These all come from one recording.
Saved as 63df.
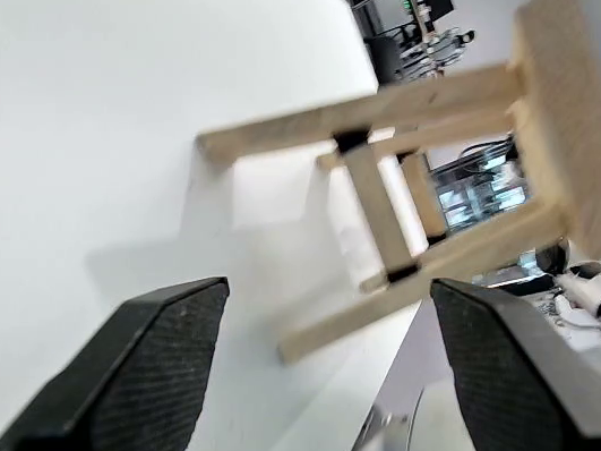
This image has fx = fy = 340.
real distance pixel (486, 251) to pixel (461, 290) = 14.5 centimeters
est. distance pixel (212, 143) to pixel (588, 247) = 24.4 centimeters
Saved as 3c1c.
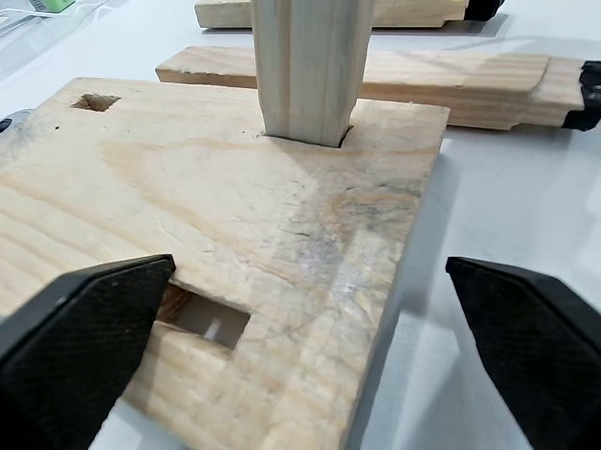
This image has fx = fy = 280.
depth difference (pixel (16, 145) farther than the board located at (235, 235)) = 5.8 centimeters
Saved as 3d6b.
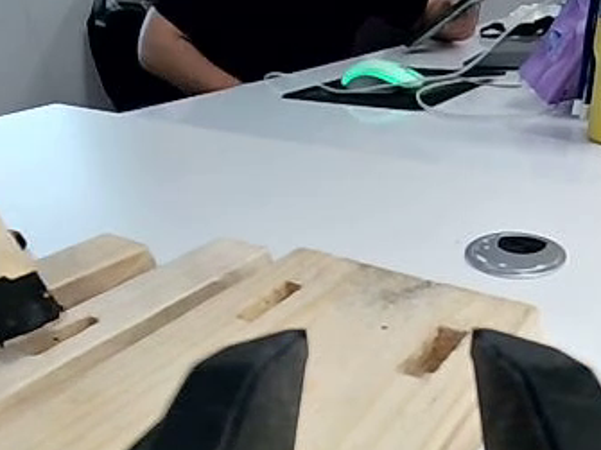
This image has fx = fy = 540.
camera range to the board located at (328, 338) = 21.5 centimeters
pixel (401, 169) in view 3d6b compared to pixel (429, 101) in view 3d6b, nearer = pixel (401, 169) in view 3d6b
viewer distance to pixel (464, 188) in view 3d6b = 42.5 centimeters
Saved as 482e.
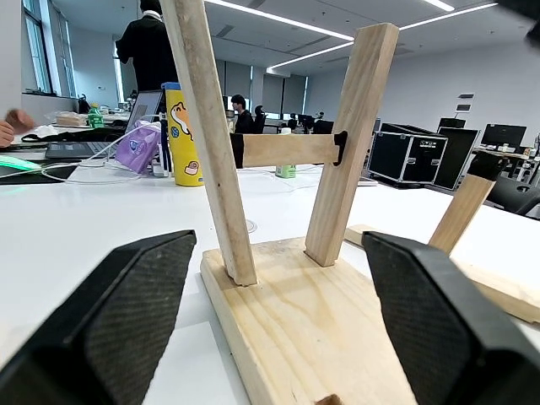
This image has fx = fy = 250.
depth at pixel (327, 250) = 24.5 centimeters
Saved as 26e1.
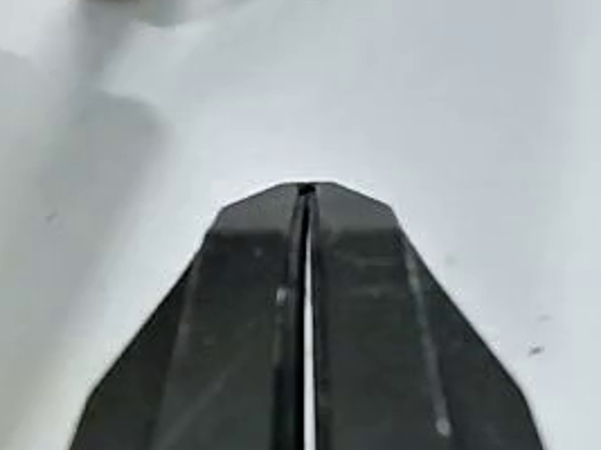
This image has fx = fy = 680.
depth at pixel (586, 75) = 14.0 centimeters
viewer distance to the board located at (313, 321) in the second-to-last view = 17.9 centimeters
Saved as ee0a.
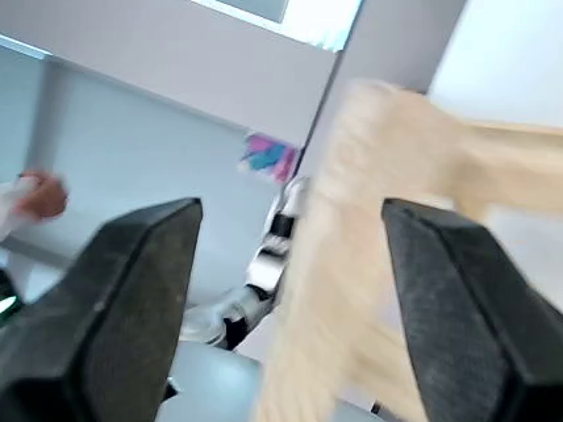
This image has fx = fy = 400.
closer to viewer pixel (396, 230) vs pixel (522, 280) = pixel (522, 280)
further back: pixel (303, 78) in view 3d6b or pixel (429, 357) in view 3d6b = pixel (303, 78) in view 3d6b
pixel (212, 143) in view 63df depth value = 25.7 centimeters
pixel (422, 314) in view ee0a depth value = 7.7 centimeters
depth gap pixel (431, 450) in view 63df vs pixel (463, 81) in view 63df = 10.1 centimeters
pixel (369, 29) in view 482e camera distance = 21.9 centimeters
